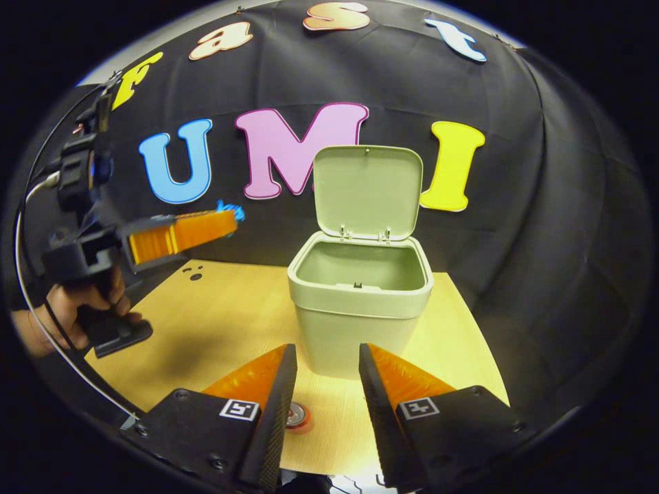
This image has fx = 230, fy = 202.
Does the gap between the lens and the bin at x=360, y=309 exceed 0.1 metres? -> yes
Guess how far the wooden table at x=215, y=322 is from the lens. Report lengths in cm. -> 50.4 centimetres
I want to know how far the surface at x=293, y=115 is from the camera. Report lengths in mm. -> 456 millimetres
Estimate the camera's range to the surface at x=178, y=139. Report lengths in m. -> 0.476 metres
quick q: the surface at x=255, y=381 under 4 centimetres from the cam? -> no
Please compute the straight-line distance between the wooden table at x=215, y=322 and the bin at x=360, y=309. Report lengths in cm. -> 45.3 centimetres
